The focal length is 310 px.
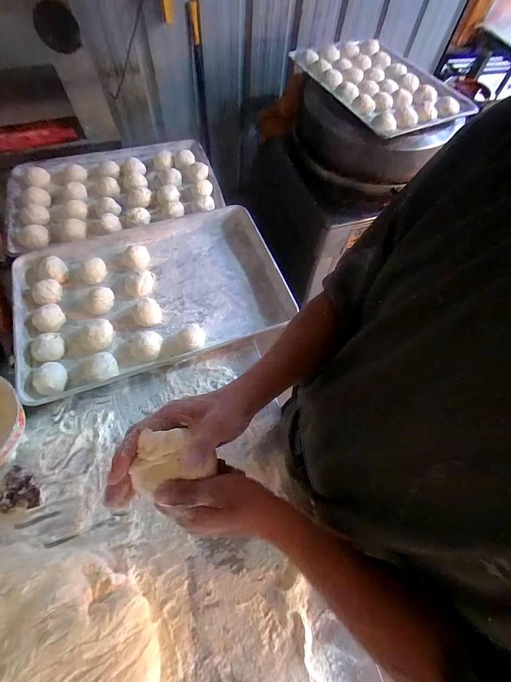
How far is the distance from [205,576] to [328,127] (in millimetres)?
1198

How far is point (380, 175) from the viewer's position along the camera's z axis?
1.028 meters

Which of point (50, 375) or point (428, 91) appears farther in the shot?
point (428, 91)

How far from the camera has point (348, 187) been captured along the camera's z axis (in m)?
1.068

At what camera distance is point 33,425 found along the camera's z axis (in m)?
0.619

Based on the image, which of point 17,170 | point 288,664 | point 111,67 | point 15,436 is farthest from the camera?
point 111,67

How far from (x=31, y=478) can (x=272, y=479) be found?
1.442 feet

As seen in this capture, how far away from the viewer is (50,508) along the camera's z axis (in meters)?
0.551

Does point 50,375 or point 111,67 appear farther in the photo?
point 111,67

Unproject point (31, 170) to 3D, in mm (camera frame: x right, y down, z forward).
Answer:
(-682, -517, 946)

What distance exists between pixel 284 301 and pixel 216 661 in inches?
25.93

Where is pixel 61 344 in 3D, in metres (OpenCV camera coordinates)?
(-0.424, 0.008, 0.682)

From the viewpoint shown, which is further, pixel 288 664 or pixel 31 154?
pixel 31 154

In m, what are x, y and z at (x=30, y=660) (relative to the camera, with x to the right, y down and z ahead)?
(-0.298, 0.423, 0.412)

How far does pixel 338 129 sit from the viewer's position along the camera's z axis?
974 mm

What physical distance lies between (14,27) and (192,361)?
93.6 cm

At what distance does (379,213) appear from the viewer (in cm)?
109.6

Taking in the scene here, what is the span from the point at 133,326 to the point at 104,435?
0.246 metres

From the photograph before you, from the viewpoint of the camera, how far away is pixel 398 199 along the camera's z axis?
106.7 cm

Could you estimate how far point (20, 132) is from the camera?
0.956 metres

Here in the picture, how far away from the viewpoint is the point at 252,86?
1403mm

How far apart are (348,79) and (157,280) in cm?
90.0

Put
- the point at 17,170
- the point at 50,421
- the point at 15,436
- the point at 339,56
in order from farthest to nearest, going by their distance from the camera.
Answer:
the point at 339,56 → the point at 17,170 → the point at 50,421 → the point at 15,436
